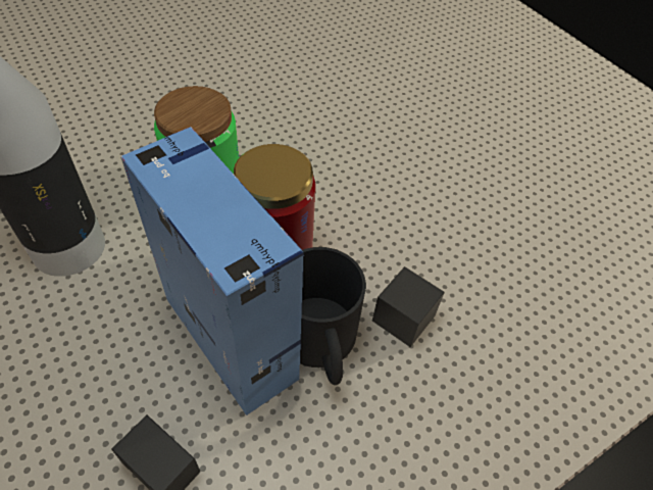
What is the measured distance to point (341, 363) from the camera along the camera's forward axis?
1.541 feet

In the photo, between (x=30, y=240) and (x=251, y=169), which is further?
(x=30, y=240)

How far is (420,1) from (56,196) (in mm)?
714

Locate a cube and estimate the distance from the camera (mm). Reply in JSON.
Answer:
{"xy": [407, 306], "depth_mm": 531}

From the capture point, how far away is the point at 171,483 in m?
0.434

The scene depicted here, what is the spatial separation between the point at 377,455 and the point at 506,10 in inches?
31.21

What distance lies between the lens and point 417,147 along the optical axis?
2.417 ft

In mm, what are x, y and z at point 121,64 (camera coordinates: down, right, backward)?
(-260, -296, -811)

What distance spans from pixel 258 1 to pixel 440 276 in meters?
0.594

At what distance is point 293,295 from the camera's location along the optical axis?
40.4 cm

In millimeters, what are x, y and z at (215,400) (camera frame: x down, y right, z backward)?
(143, -101, -514)

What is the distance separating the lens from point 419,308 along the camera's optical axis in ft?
1.740

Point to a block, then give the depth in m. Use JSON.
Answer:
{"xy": [156, 457], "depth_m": 0.445}

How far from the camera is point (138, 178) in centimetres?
40.2

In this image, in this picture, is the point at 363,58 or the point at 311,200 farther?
the point at 363,58

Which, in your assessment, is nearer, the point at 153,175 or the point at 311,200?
the point at 153,175

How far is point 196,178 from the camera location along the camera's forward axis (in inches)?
15.94

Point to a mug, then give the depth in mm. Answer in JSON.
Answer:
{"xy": [330, 299], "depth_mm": 581}

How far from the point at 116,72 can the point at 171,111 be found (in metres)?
0.278

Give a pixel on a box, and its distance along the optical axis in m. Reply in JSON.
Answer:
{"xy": [221, 264], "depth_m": 0.360}

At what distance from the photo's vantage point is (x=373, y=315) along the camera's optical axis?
1.850 ft
